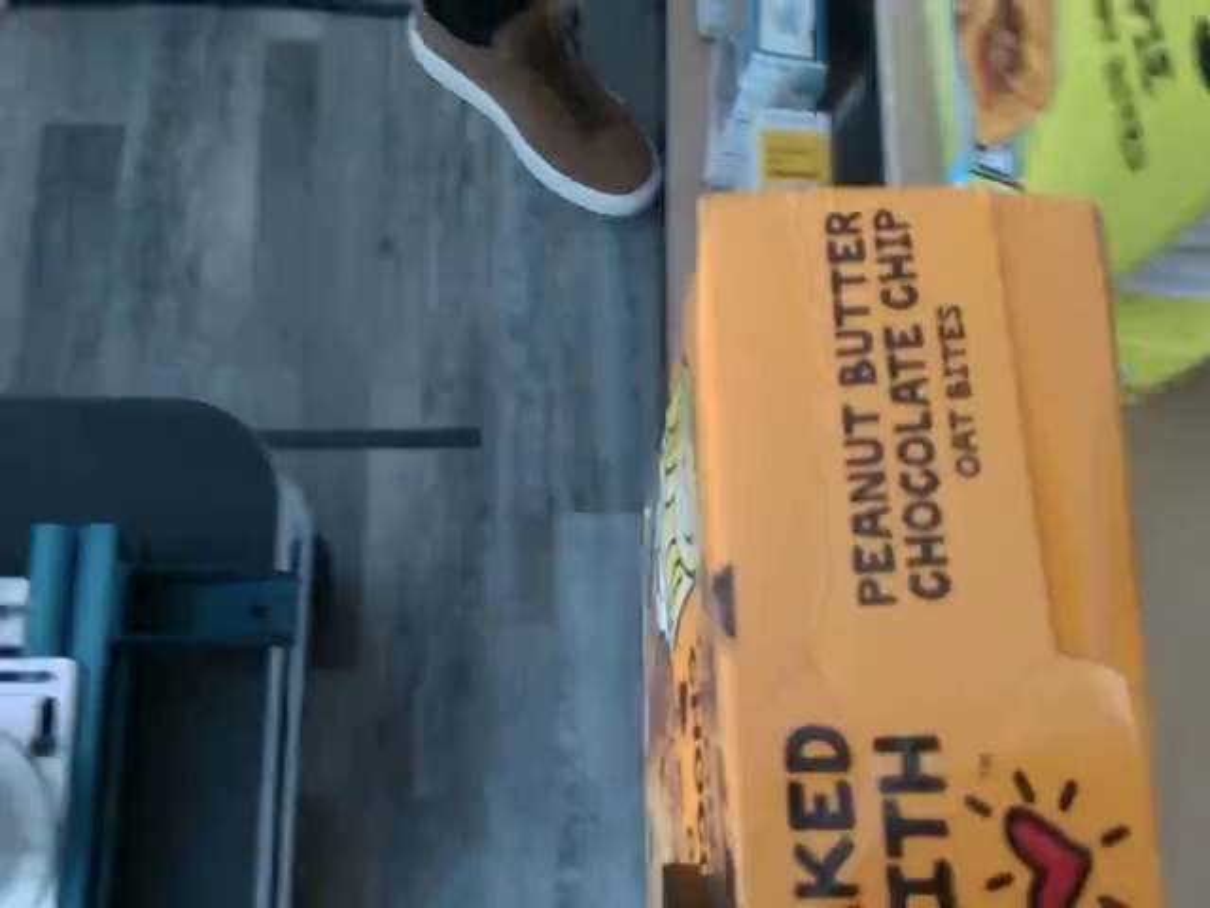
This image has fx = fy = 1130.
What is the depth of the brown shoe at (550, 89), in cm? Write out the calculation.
Physical size ≈ 10.0 cm
Edges: (505, 137), (579, 60)
Size in the image = √((579 - 505)² + (137 - 60)²) = 107 px
Distance from the camera = focal length · physical size / size in the image = 1130 · 10.0 / 107 = 105.6 cm
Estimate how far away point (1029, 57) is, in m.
0.287
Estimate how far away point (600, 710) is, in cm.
100.8
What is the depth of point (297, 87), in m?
1.162
